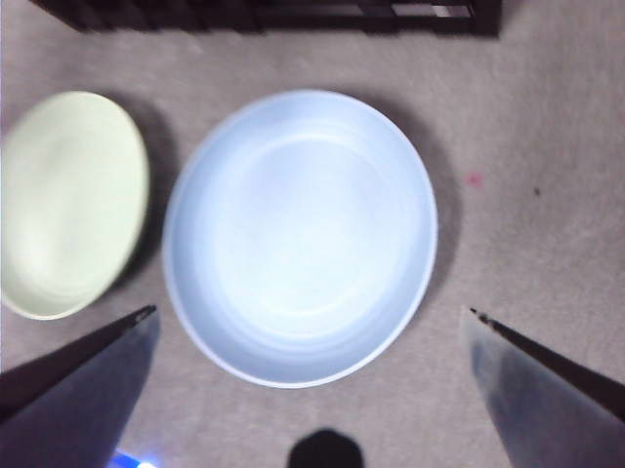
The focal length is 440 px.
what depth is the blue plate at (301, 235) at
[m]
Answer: 0.319 m
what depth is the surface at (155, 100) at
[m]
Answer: 0.392 m
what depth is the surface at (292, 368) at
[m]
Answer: 0.295 m
